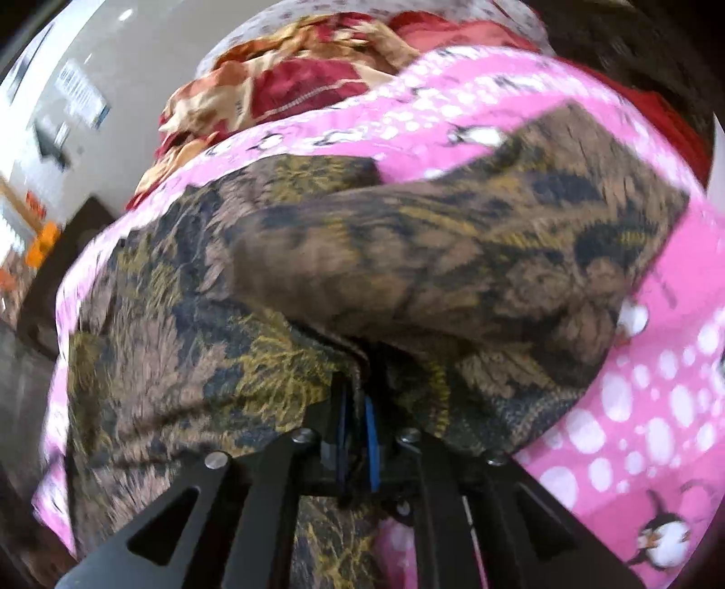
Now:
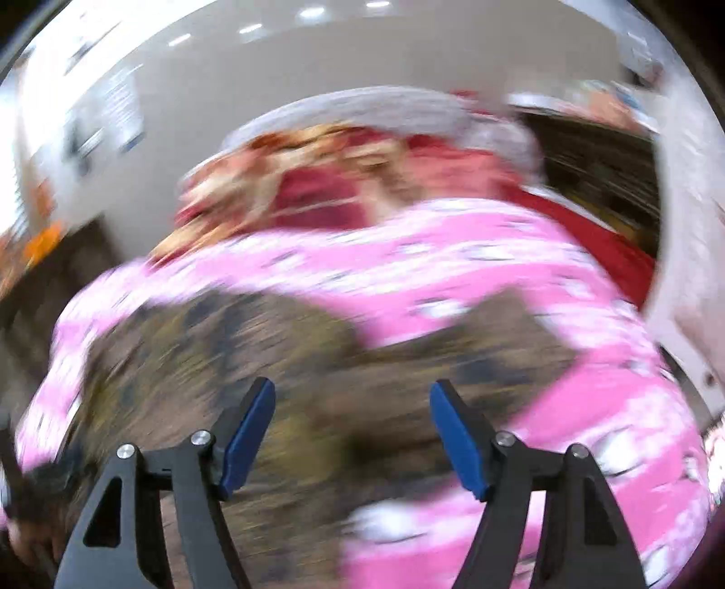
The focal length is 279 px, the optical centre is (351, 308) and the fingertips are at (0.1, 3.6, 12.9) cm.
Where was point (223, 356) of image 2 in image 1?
[199, 256]
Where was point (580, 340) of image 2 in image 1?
[675, 180]
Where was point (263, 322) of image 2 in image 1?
[247, 193]
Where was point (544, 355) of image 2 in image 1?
[645, 191]
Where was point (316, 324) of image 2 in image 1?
[320, 175]
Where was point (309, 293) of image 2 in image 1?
[306, 149]
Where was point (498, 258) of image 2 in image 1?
[537, 89]
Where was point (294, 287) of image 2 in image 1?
[286, 153]
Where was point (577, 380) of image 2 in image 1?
[695, 235]
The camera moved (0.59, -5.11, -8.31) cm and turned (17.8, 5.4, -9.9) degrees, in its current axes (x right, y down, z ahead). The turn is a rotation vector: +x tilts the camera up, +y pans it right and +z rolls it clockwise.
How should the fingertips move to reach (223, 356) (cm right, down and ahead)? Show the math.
Same point in image 1: (199, 256)
Lens distortion: significant, but it mostly cancels in the depth
With the camera's turn undone = (199, 256) rotated by (-17.8, -5.4, 9.9) degrees = (171, 314)
Disparity in x = 171 - 223 = -52 px
Pixels from centre = 171 - 351 = -180 px
Depth = (focal length * move right - pixels from centre * move ahead) / disparity = (279 * 0.59 - (-180) * (-8.31)) / (-52) = (164.61 - 1495.8) / (-52) = -1331.19 / (-52) = 25.6 cm
Right of the camera: about -12.9 cm
Down from the camera: about 4.8 cm
From the fingertips = (right, down, depth) - fingertips = (-12.9, 4.8, 25.6) - (0.1, 3.6, 12.9) = (-13.0, 1.2, 12.7) cm
Would the fingertips close on that exact spot? no
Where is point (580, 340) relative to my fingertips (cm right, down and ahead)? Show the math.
Same point in image 1: (675, 180)
Lens distortion: too large to triangulate
Depth by eye: about 18.7 cm
Right of the camera: about 20.8 cm
Down from the camera: about 2.8 cm
From the fingertips = (right, down, depth) - fingertips = (20.8, 2.8, 18.7) - (0.1, 3.6, 12.9) = (20.7, -0.8, 5.8) cm
Would the fingertips close on that exact spot? no
